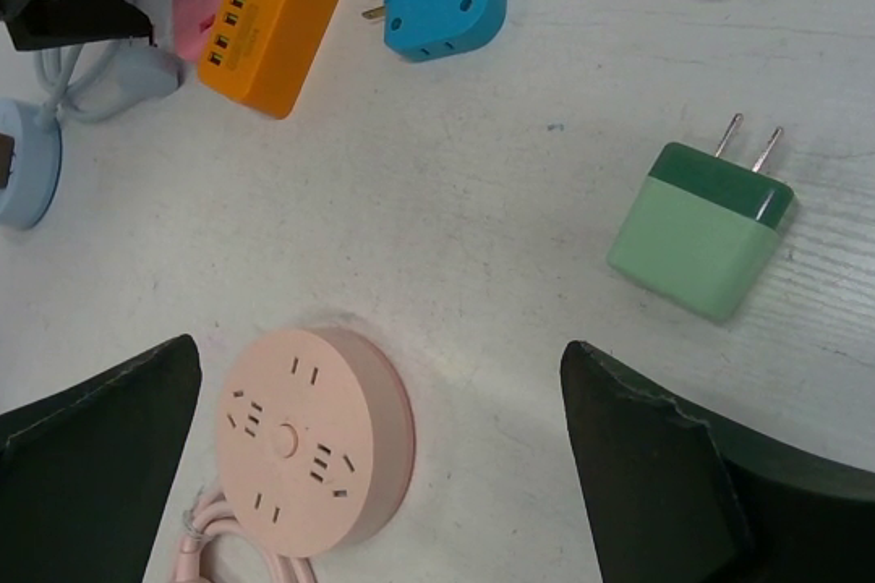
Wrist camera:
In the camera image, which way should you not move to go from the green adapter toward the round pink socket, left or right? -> right
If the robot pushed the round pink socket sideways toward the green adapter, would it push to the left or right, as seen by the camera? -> right
